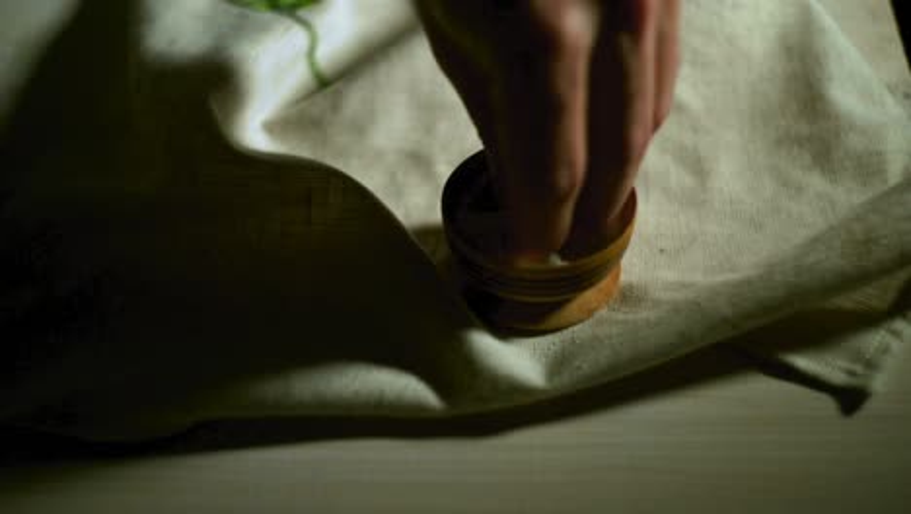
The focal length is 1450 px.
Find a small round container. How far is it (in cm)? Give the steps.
Pixel: (526, 281)
Opposite edges: (442, 215), (598, 308)
Size in the image = √((598 − 442)² + (308 − 215)²) = 182 px
Real size ≈ 6.4 cm
Distance = focal length × real size / size in the image = 1450 × 6.4 / 182 = 51.0 cm
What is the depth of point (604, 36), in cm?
43.0
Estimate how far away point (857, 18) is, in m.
0.65
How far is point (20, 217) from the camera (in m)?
0.57
